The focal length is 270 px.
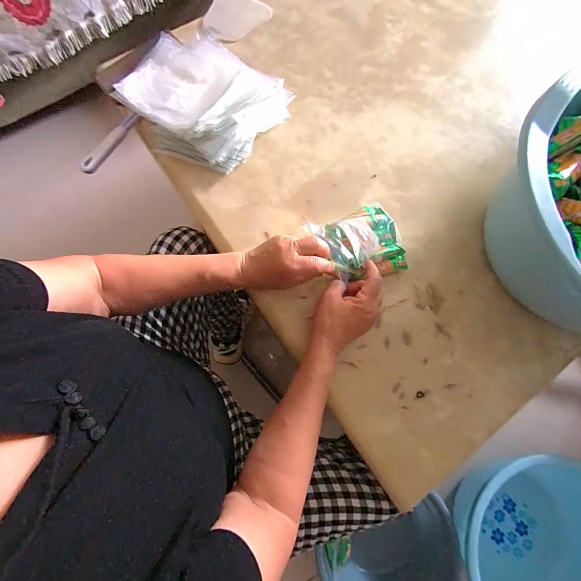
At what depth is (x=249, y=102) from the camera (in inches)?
16.31

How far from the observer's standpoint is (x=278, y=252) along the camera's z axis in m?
0.335

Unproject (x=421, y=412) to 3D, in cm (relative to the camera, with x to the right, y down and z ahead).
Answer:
(17.9, 16.7, 37.3)

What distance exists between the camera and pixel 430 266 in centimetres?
42.2

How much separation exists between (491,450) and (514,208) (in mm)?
936

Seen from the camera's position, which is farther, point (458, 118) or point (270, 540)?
point (458, 118)

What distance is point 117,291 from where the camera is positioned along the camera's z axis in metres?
0.337

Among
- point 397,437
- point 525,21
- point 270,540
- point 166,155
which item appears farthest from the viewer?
point 525,21

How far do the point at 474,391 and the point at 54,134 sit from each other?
1.481 meters

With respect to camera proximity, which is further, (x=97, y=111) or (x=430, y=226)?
(x=97, y=111)

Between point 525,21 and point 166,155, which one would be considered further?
point 525,21

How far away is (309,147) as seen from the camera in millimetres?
470

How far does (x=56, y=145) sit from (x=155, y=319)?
41.63 inches

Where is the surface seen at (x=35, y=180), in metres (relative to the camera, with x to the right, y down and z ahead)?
(-0.987, -0.423, 1.051)

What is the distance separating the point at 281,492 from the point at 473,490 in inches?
29.11

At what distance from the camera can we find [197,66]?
443 mm

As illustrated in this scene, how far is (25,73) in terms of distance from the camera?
811 mm

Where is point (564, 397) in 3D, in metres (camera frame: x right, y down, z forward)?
(0.885, 0.346, 0.877)

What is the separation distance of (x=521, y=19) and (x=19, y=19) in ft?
3.939

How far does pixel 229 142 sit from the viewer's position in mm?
417

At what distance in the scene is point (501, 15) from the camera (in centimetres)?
55.3

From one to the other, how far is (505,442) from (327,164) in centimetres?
110.1

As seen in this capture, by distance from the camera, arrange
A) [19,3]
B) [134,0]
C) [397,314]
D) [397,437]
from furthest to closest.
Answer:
[134,0], [19,3], [397,314], [397,437]
